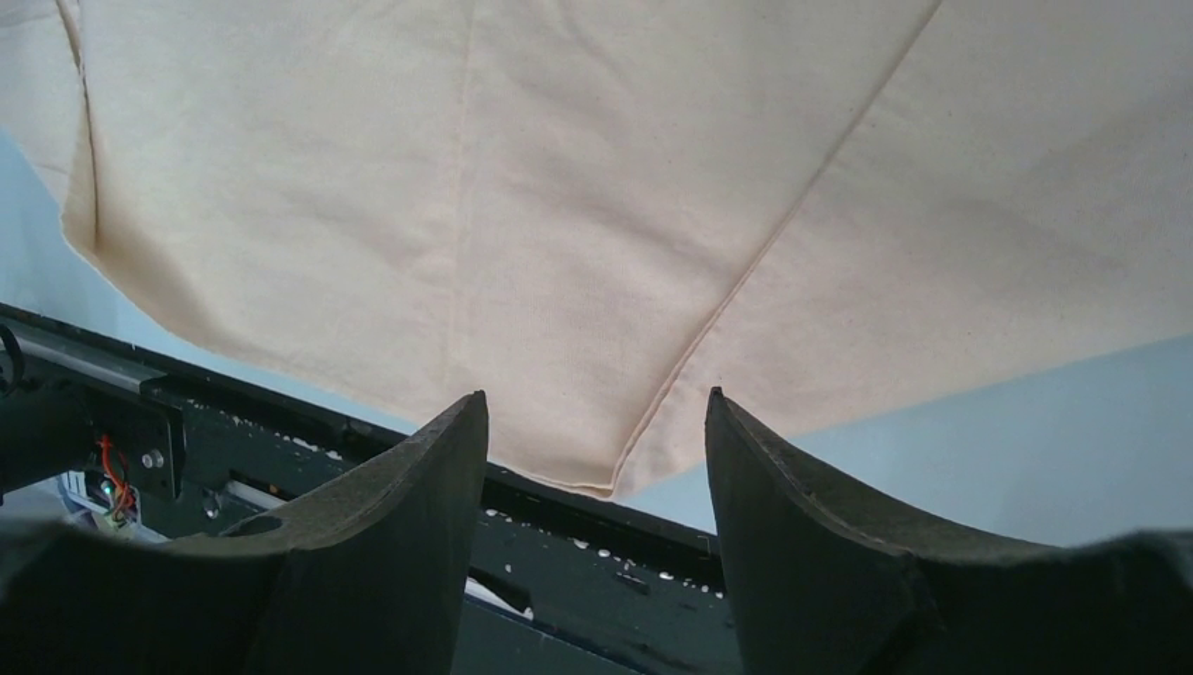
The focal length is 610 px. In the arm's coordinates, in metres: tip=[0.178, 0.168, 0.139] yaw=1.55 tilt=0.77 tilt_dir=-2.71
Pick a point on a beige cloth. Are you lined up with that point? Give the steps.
Beige cloth: pixel (590, 207)
Where the gripper would land if lowered straight down: (709, 321)
Offset right in the picture: about -0.055 m
Offset up in the picture: about 0.047 m
Picture right, in the arm's axes = (cos(yaw), sin(yaw)) = (cos(1.55), sin(1.55)) = (0.021, 1.000)
Picture up, in the arm's axes = (-sin(yaw), cos(yaw)) = (-1.000, 0.021)
Move = offset right * picture right + offset up * picture up = -0.055 * (0.021, 1.000) + 0.047 * (-1.000, 0.021) = (-0.048, -0.054) m
Target = tip + move = (0.178, 0.168) + (-0.048, -0.054) = (0.130, 0.114) m
Length of the move = sqrt((-0.048)^2 + (-0.054)^2) = 0.072 m
Lined up (within 0.02 m)? 0.072 >= 0.02, so no
